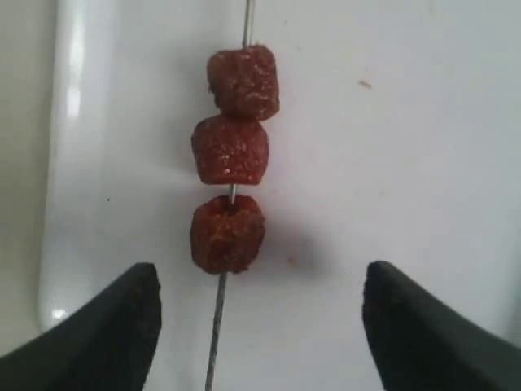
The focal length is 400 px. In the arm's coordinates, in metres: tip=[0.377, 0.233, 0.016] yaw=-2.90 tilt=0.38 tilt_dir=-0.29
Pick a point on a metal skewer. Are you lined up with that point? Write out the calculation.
Metal skewer: at (214, 353)
Going straight down, the gripper lands at: (288, 258)
Error right in the picture ~ -0.028 m
Error up in the picture ~ -0.042 m
Picture right, in the arm's axes = (cos(yaw), sin(yaw)) = (cos(-2.90), sin(-2.90)) = (-0.971, -0.239)
Picture up, in the arm's axes = (-sin(yaw), cos(yaw)) = (0.239, -0.971)
Move = error right * picture right + error up * picture up = -0.028 * (-0.971, -0.239) + (-0.042) * (0.239, -0.971) = (0.017, 0.047) m
Target = tip + move = (0.377, 0.233) + (0.017, 0.047) = (0.394, 0.280) m
Length of the move = sqrt(0.017**2 + 0.047**2) = 0.050 m
Lined up (within 0.02 m)? 0.050 >= 0.02, so no
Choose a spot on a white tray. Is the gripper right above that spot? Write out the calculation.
White tray: at (396, 171)
Going straight down, the gripper lands at: (288, 258)
Error right in the picture ~ 0.035 m
Error up in the picture ~ 0.035 m
Picture right, in the arm's axes = (cos(yaw), sin(yaw)) = (cos(-2.90), sin(-2.90)) = (-0.971, -0.239)
Picture up, in the arm's axes = (-sin(yaw), cos(yaw)) = (0.239, -0.971)
Move = error right * picture right + error up * picture up = 0.035 * (-0.971, -0.239) + 0.035 * (0.239, -0.971) = (-0.026, -0.042) m
Target = tip + move = (0.377, 0.233) + (-0.026, -0.042) = (0.351, 0.191) m
Length of the move = sqrt((-0.026)**2 + (-0.042)**2) = 0.049 m
Lined up (within 0.02 m)? 0.049 >= 0.02, so no
